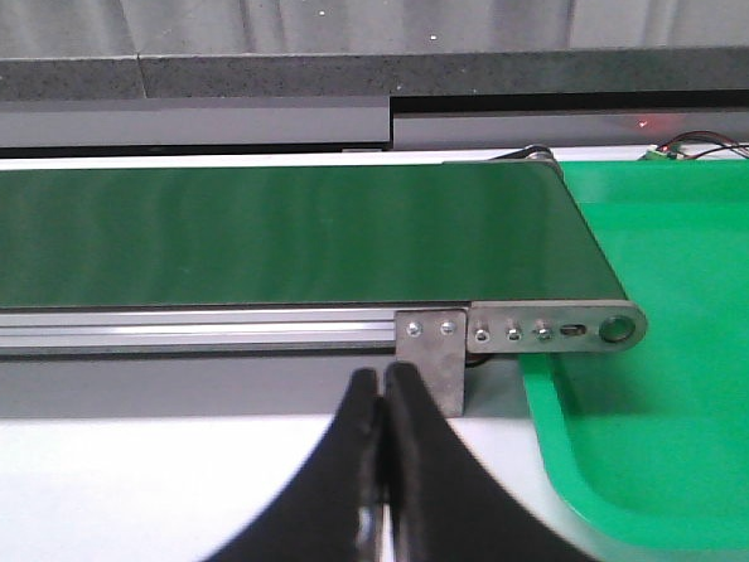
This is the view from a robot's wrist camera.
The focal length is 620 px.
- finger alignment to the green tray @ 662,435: 133 millimetres to the right / 123 millimetres down
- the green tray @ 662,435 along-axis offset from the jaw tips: 156 millimetres
